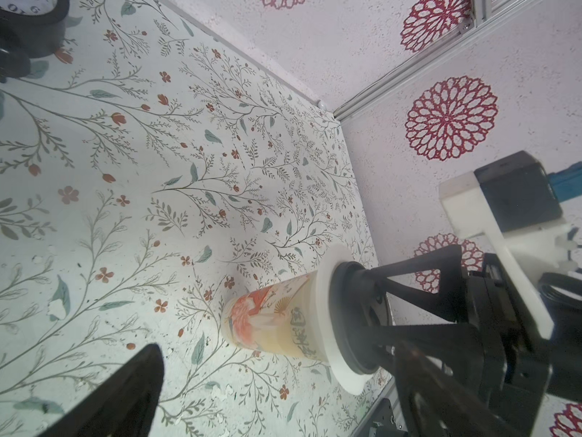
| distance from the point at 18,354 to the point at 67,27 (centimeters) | 30.9 |
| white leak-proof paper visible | yes |
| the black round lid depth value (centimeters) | 20.0 |
